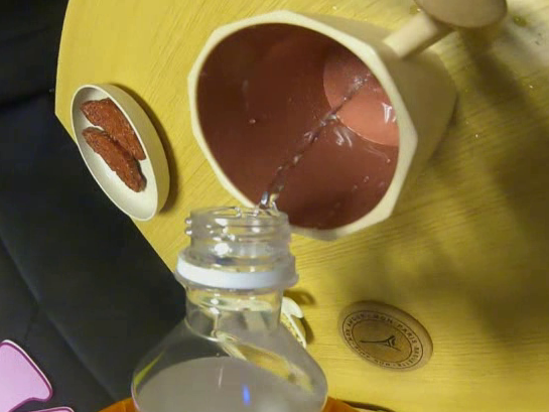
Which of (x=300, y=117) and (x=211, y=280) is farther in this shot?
(x=300, y=117)

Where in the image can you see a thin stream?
[310,138]

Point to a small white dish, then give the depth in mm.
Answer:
[121,149], 391 mm

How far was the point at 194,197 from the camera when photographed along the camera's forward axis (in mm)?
391

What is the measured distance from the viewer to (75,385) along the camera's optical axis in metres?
0.413

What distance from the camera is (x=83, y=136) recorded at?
429 millimetres

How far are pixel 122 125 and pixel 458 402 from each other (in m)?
0.537

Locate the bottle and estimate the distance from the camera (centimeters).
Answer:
(230, 408), 7.0 centimeters

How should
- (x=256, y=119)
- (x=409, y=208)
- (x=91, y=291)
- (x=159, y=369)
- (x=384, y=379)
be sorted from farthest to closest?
(x=91, y=291)
(x=384, y=379)
(x=409, y=208)
(x=256, y=119)
(x=159, y=369)

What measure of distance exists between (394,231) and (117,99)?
0.304m

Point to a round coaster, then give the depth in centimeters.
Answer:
(385,336), 29.6 centimeters

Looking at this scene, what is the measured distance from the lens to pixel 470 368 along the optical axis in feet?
0.799

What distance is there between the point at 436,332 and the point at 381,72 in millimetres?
268

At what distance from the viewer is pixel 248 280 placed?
8.5 centimetres

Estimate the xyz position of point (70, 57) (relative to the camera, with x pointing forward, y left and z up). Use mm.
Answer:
(385, 291, 280)

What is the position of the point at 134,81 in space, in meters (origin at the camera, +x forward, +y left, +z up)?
(0.331, 0.151, 0.172)

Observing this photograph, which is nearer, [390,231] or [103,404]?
[390,231]

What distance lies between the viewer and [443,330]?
247mm

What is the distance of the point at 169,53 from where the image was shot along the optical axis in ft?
0.915

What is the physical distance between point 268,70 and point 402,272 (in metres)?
0.197

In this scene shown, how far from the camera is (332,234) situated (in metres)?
0.126
